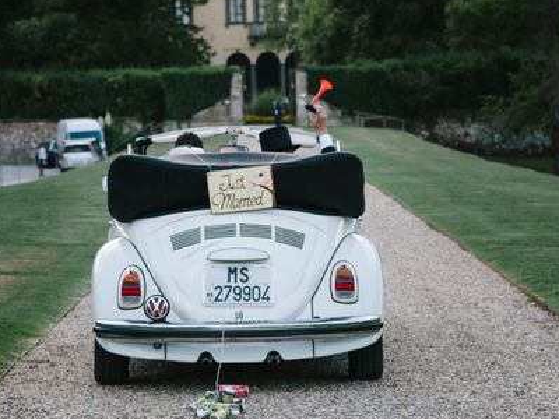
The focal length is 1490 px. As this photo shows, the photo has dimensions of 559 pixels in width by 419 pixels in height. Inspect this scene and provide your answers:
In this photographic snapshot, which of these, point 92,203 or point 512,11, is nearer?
point 92,203

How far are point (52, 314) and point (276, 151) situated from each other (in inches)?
139

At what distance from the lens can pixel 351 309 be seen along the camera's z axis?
9978 millimetres

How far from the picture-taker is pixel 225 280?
9864 millimetres

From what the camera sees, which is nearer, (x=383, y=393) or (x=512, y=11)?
(x=383, y=393)

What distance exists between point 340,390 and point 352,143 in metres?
40.9

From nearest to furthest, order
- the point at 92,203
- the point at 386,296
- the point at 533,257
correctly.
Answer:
the point at 386,296 < the point at 533,257 < the point at 92,203

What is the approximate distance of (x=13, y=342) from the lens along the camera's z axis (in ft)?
40.8

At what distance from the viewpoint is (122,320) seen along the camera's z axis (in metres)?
9.97

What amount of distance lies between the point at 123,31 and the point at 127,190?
6818 centimetres

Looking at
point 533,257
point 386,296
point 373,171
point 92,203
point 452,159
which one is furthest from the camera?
point 452,159

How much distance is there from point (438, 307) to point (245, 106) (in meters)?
60.9

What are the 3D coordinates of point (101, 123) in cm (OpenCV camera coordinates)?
(-865, -417, 7236)

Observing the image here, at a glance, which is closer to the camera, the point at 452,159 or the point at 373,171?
the point at 373,171

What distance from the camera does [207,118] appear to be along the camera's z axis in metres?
70.3

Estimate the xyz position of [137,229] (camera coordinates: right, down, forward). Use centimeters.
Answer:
(-97, 14, 1020)

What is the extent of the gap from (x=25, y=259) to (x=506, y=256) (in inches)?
244

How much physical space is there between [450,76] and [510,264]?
53.9 m

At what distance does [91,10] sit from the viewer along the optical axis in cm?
7894

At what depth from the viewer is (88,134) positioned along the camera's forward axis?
6383 cm

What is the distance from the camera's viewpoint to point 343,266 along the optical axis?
10007 millimetres

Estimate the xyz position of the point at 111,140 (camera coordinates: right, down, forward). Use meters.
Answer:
(-7.99, -3.28, 70.73)

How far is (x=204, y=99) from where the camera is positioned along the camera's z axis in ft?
232
